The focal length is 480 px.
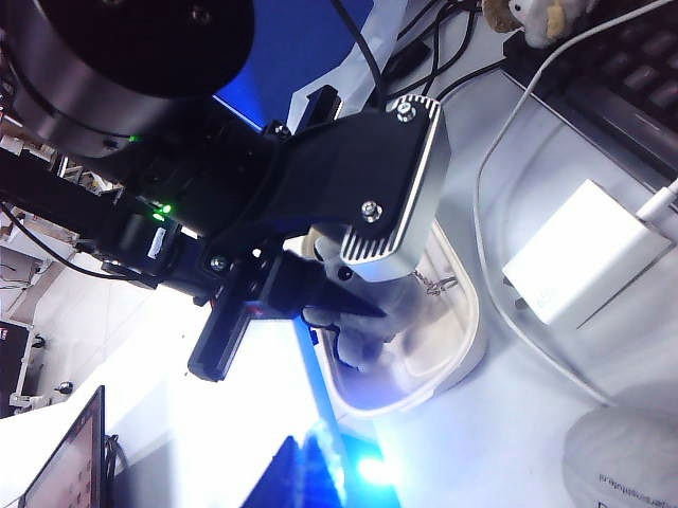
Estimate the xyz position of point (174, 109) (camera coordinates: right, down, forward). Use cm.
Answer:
(-5.4, -4.5, 15.1)

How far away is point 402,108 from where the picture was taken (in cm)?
18.3

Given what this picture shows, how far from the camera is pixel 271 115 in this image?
54.9cm

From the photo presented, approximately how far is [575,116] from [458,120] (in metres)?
0.109

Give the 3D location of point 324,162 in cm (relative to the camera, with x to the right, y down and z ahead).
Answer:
(-0.8, -3.6, 19.3)

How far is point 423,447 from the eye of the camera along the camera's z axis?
0.303m

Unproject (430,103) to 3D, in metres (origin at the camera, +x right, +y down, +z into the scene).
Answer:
(0.032, -0.057, 0.183)

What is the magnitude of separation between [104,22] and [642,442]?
9.01 inches

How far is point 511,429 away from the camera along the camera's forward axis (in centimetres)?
27.0

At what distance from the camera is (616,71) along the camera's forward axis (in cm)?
27.2

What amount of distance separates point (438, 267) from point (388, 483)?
0.147 meters

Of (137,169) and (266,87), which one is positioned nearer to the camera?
(137,169)

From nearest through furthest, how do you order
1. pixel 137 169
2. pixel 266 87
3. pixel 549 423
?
pixel 137 169, pixel 549 423, pixel 266 87

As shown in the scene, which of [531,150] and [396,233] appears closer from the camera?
[396,233]

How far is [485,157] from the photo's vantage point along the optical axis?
1.081 ft

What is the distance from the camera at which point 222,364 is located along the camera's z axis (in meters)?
0.213

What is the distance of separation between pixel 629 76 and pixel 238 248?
0.751ft

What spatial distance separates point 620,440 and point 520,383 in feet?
0.281

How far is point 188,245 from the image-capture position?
503 mm

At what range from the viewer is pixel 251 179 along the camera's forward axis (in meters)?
0.210

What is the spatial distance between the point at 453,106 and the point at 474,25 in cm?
8.1

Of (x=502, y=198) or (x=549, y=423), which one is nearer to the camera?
(x=549, y=423)

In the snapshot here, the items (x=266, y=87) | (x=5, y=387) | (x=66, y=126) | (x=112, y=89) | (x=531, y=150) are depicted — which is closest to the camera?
(x=112, y=89)
